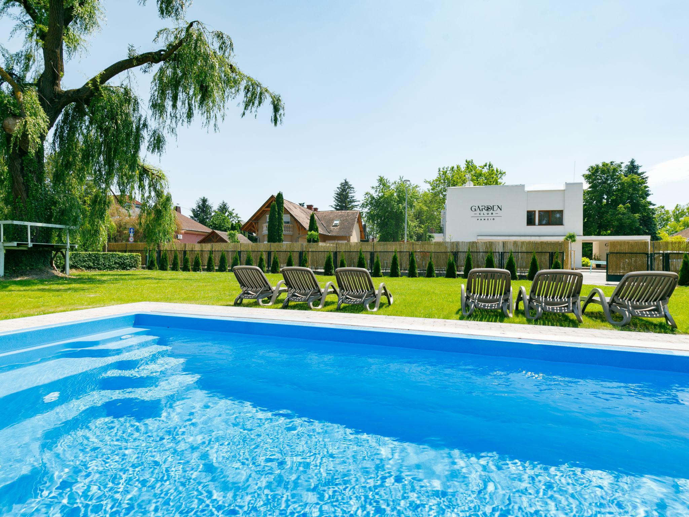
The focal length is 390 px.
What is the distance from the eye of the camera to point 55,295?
33.8 ft

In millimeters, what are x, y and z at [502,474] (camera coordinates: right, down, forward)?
(1241, 1689, 3064)

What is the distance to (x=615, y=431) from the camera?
3.66 meters

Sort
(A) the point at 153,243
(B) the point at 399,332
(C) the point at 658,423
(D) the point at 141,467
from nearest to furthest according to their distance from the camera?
(D) the point at 141,467
(C) the point at 658,423
(B) the point at 399,332
(A) the point at 153,243

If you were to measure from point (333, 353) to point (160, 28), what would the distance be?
48.2ft

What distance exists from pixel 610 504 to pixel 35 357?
689 centimetres

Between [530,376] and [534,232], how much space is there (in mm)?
29087

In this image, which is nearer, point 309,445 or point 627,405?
point 309,445

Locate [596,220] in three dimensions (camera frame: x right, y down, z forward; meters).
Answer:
(33.62, -5.10, 52.19)

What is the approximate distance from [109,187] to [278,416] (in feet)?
46.8

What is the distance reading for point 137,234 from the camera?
113ft

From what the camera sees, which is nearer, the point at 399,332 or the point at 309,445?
the point at 309,445

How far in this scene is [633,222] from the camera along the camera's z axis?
1908 inches

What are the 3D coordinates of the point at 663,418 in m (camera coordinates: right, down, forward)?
(3.17, 1.59, 3.88)

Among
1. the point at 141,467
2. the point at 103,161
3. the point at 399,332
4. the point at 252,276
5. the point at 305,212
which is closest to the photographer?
the point at 141,467

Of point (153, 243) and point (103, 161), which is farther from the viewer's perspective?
point (153, 243)

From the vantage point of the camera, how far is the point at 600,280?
56.3ft

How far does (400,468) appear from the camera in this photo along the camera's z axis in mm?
3129

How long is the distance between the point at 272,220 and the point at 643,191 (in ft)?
156

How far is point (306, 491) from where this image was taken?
9.25 feet

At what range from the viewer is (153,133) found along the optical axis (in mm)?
15180

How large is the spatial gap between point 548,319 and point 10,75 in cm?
1871

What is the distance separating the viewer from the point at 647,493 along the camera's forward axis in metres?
2.79
